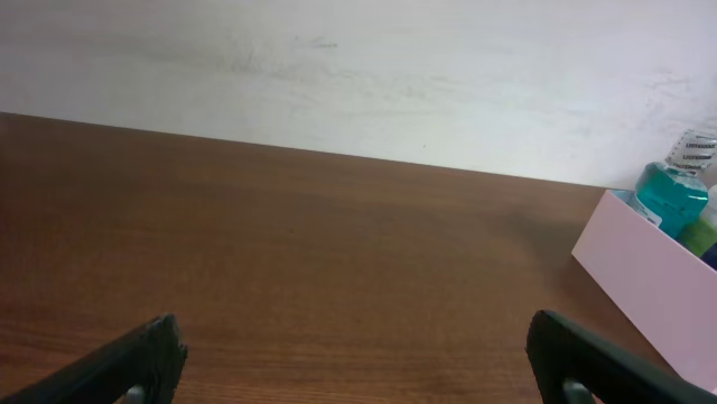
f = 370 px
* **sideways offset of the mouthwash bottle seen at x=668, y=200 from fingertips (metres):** right 0.299
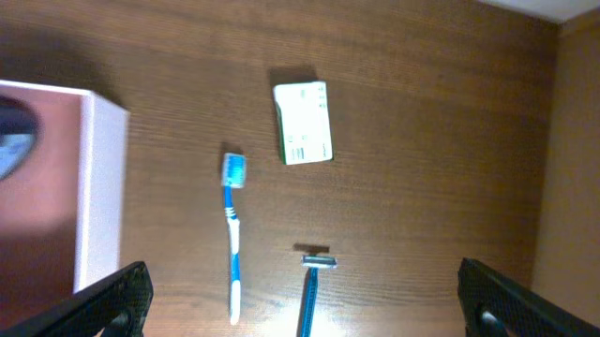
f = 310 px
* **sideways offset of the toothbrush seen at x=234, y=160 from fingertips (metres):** left 0.069
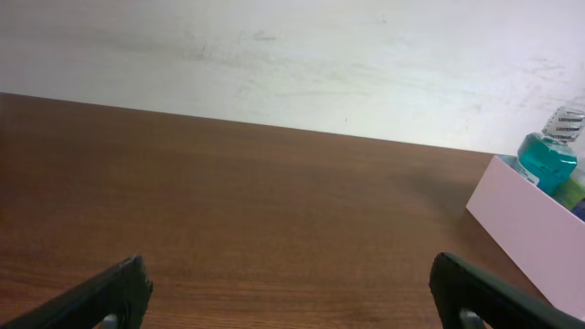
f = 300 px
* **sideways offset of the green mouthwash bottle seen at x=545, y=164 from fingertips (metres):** right 0.299
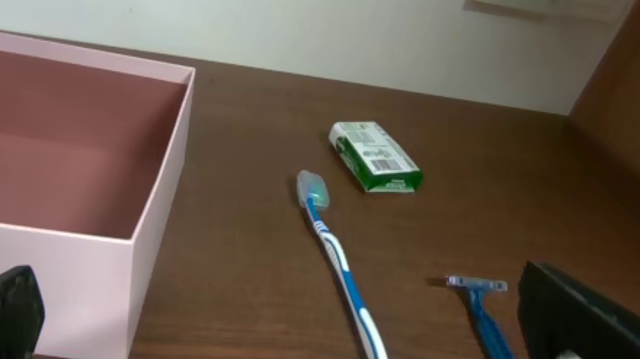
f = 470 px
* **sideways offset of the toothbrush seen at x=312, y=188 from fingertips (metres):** right 0.035
